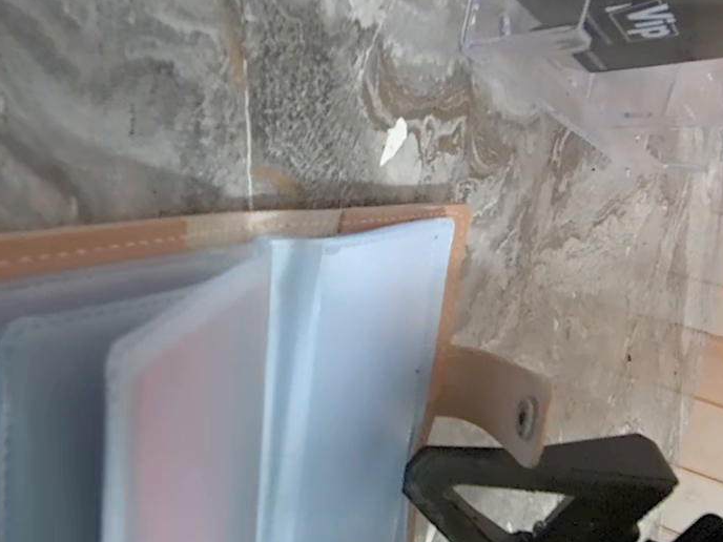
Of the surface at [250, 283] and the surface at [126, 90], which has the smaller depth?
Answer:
surface at [126, 90]
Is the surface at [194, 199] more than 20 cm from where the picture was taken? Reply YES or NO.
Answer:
NO
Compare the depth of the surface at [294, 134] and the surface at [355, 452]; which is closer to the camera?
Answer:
surface at [294, 134]
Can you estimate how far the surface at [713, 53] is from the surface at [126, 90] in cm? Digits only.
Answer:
19.8
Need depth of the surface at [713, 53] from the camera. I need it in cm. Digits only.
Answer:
23.1
